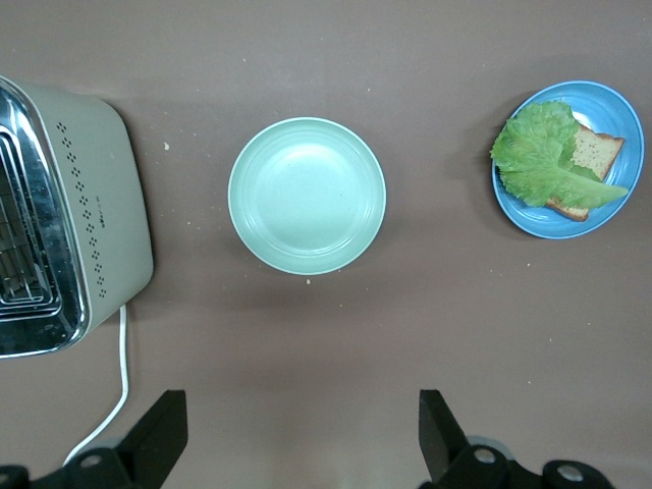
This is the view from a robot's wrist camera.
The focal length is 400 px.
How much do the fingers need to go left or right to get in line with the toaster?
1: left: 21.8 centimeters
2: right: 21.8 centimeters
1

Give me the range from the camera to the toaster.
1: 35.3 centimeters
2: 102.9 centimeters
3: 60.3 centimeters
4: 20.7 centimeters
1

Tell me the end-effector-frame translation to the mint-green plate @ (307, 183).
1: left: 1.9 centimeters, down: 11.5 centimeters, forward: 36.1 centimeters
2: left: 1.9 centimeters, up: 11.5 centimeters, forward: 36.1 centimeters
2

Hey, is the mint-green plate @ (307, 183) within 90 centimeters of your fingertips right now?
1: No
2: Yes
2

